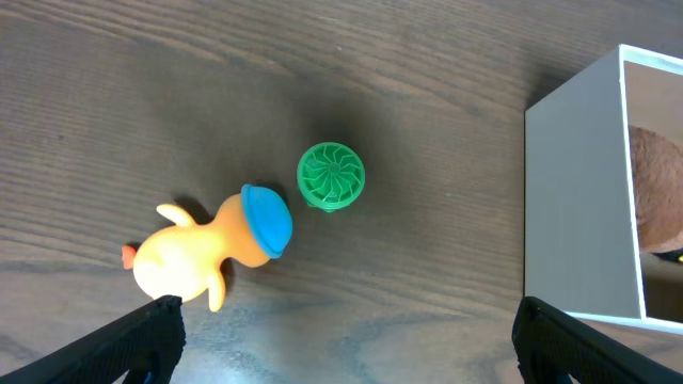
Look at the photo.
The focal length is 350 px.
- If the camera rolled a half turn around its lens axis, which side of the image would the yellow-orange duck toy be on, right or left?
(A) left
(B) right
- (B)
- Pushing the yellow-orange duck toy leftward: does that bring it nearer the image centre?
(A) yes
(B) no
- (B)
- Would an arrow drawn from the gripper pointing away from the blue cap located at (269, 218) aim to the right or left?
(A) left
(B) right
- (B)
